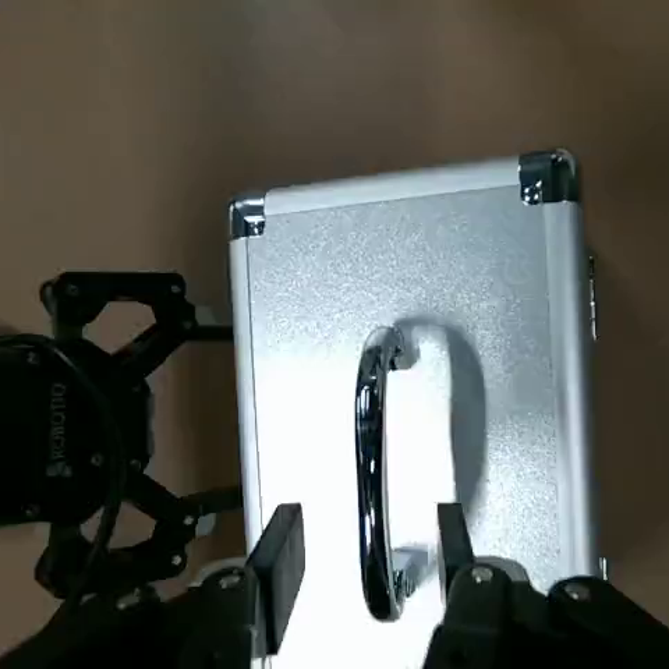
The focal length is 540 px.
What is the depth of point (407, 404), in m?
0.22
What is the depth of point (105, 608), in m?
0.10
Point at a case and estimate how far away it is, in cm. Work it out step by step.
Location: (432, 286)
Endpoints: (242, 422), (588, 402)
Apparent span = √((588 − 242)² + (422 − 402)²) = 347 px
True span ≈ 14.9 cm
Depth = focal length × true span ÷ apparent span = 540 × 14.9 ÷ 347 = 23.2 cm
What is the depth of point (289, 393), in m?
0.24
